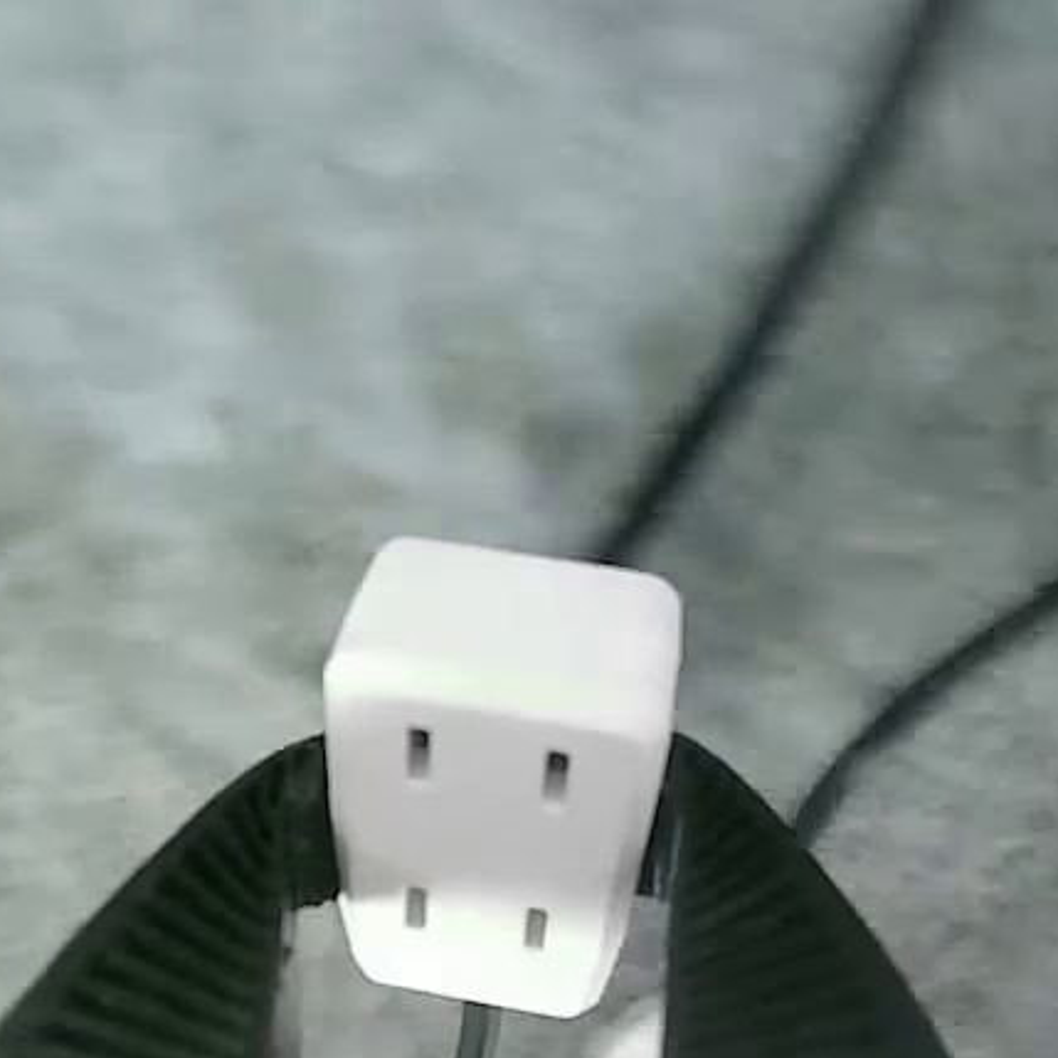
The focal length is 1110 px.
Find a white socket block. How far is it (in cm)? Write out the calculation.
Position in the image: (504, 768)
Edges: (326, 749), (657, 804)
Span in pixels = √((657 − 326)² + (804 − 749)²) = 336 px
Physical span ≈ 3.5 cm
Distance from the camera = focal length × physical span / span in pixels = 1110 × 3.5 / 336 = 11.6 cm
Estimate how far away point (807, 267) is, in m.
0.13
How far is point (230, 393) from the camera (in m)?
0.14
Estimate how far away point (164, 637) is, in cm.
16.3
